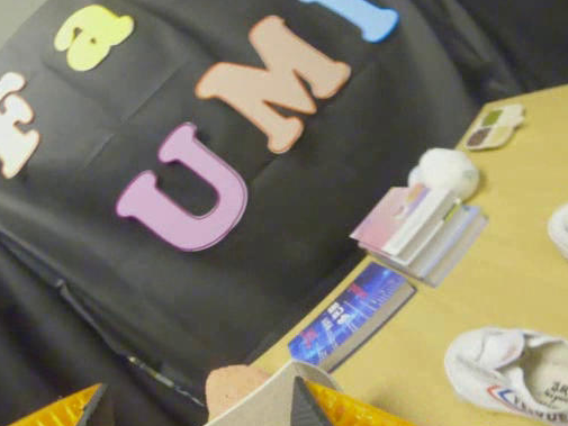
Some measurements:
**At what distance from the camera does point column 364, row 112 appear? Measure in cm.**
98.9

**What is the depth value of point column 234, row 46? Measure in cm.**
94.2

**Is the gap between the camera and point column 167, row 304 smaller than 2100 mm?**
Yes

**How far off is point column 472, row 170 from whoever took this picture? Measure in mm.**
682

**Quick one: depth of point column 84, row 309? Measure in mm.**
921

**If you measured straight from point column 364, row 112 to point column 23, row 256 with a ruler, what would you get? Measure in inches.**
43.7

